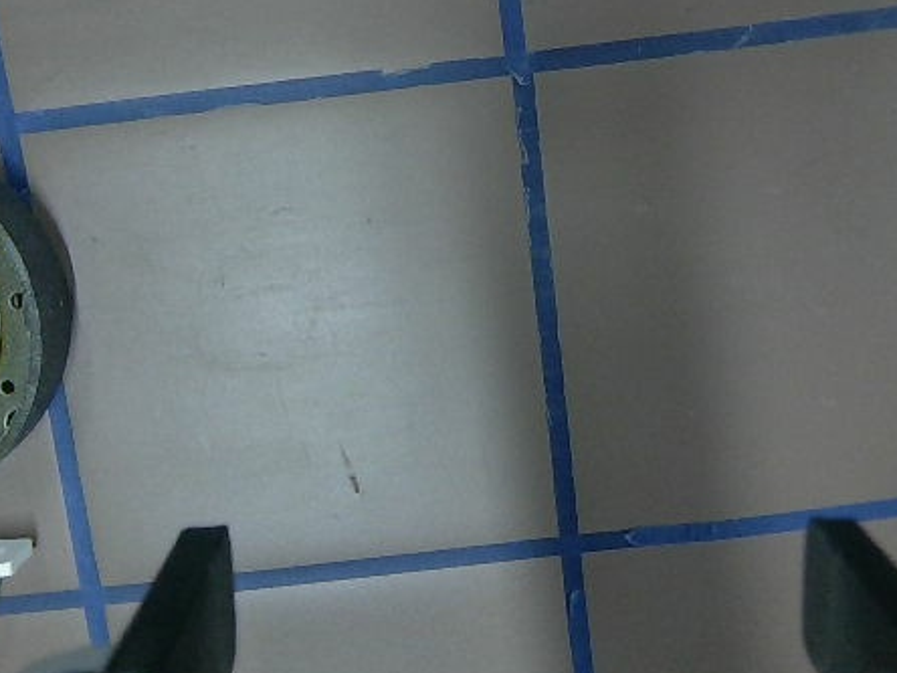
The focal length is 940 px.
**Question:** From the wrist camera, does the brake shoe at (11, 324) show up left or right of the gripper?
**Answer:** left

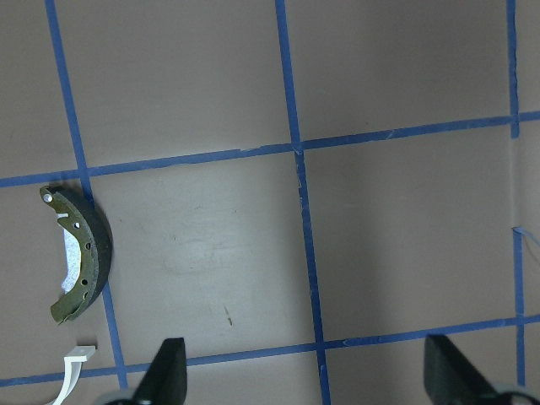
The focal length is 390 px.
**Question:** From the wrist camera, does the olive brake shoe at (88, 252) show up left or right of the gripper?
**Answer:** left

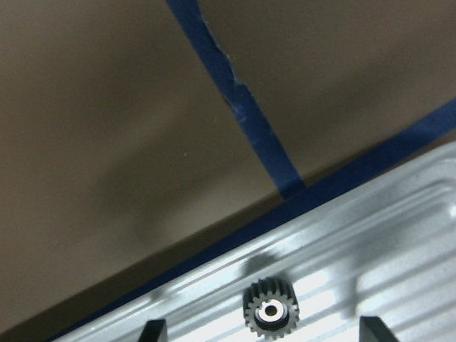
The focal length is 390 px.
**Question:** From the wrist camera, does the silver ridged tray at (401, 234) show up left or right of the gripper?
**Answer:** right

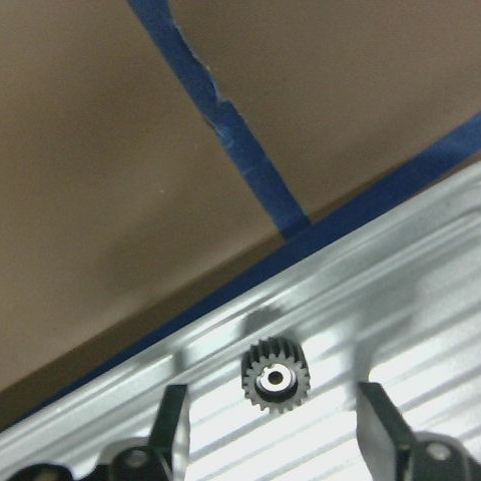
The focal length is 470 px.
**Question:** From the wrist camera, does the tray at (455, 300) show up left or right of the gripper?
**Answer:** right

